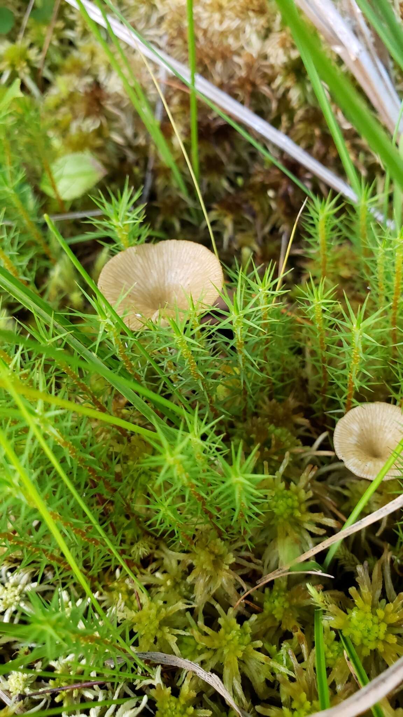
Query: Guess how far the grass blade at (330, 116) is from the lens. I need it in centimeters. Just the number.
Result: 14.6
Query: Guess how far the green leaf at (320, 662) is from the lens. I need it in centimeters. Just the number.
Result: 12.4
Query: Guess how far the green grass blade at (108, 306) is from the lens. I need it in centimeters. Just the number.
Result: 12.8
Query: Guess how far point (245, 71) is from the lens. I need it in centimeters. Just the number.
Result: 20.6
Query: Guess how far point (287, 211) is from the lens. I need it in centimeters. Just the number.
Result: 21.1
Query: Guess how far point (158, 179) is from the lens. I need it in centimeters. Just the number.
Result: 21.7
